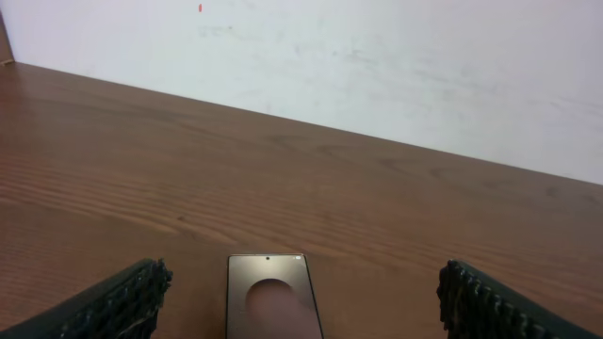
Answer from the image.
**Question:** move needed by the fingertips to reach the phone, gripper frame
[cm] A rough figure will do.
**Answer:** 3 centimetres to the left, 15 centimetres down and 11 centimetres forward from the fingertips.

